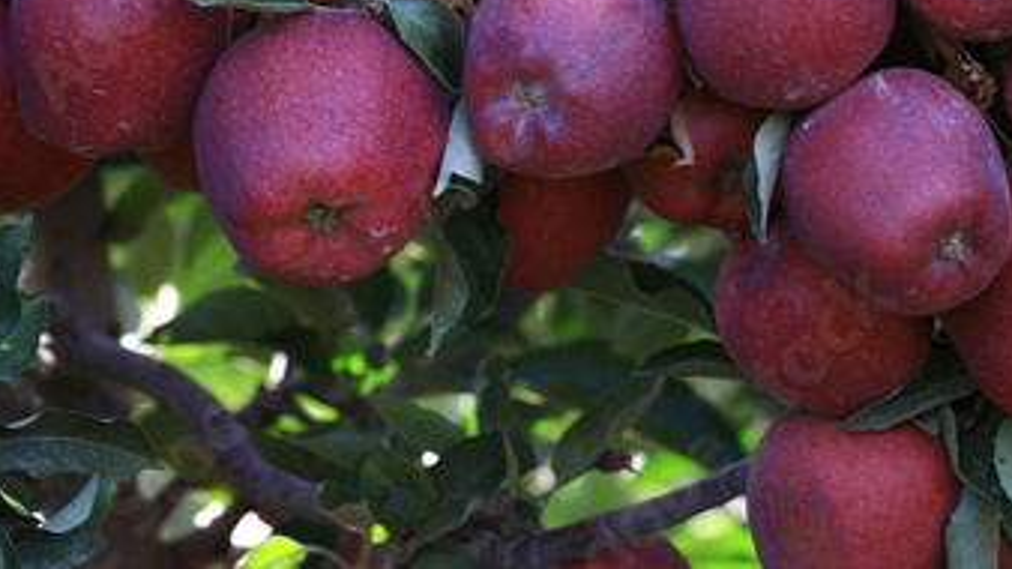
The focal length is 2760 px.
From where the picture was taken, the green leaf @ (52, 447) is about 86.6 cm away.
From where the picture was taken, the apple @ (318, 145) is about 82.5 cm away.
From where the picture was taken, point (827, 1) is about 82.4 cm away.
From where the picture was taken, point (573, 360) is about 113.8 cm away.
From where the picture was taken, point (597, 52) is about 82.5 cm away.
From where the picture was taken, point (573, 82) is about 82.1 cm away.
